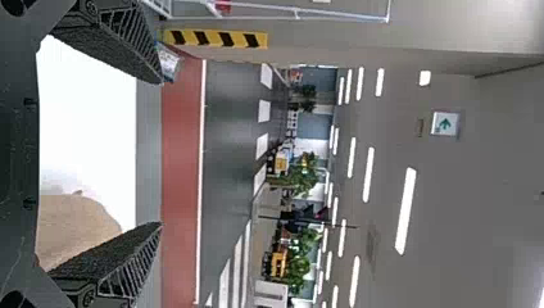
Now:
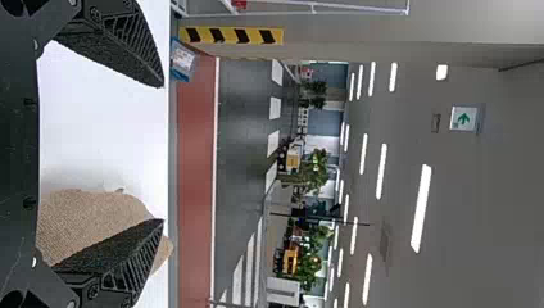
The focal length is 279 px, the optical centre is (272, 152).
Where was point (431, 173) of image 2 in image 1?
[416, 177]
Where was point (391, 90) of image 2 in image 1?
[378, 94]
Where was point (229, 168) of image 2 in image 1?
[215, 171]
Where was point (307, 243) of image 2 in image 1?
[295, 246]
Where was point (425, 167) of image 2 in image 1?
[410, 170]
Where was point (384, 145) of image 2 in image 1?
[371, 149]
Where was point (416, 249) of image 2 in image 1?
[400, 251]
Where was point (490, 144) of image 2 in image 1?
[470, 148]
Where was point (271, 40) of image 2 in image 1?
[255, 44]
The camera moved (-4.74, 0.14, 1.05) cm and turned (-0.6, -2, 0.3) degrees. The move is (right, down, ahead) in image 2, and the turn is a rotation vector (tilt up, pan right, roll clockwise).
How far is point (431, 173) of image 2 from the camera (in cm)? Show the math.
Same point in image 1: (416, 177)
Lens distortion: small
With the camera's turn undone = (416, 177) rotated by (0.6, 2, -0.3) degrees = (429, 174)
Parallax in x = 429 - 431 = -2 px, too small to triangulate
Depth by eye ~ 369.7 cm
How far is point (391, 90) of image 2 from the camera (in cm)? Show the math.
Same point in image 1: (378, 94)
Lens distortion: small
With the camera's turn undone = (378, 94) rotated by (0.6, 2, -0.3) degrees = (389, 90)
Parallax in x = 389 - 391 = -2 px, too small to triangulate
Depth by eye ~ 603.1 cm
